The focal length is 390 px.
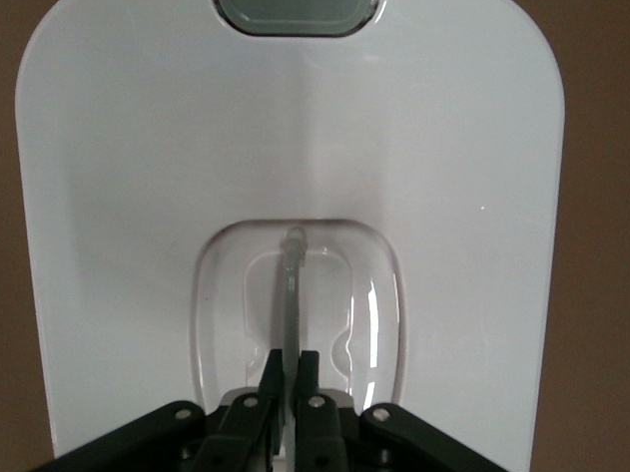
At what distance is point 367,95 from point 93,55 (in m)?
0.109

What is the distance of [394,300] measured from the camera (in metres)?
0.171

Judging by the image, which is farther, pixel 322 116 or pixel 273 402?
pixel 322 116

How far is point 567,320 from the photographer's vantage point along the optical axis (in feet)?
0.598

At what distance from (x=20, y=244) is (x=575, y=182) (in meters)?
0.244

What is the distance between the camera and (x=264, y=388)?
12.9 centimetres

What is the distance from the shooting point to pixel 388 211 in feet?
0.542

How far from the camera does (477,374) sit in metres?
0.179

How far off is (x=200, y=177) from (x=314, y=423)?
105mm

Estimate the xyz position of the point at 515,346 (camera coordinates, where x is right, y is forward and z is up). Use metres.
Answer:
(0.093, 0.177, -0.051)

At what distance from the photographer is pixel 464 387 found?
0.180m

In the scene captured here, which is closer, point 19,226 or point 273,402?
point 273,402

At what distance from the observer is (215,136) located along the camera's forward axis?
15.8cm

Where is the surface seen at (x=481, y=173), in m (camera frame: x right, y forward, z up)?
(0.071, 0.163, 0.027)

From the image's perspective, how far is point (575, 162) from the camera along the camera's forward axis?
168mm

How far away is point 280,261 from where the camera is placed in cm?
16.5

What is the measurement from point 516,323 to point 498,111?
3.73 inches

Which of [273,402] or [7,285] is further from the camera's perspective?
[7,285]

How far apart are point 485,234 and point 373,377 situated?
82 mm

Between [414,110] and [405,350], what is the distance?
0.106m

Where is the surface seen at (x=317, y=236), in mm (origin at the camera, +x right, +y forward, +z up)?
(1, 164, 0)
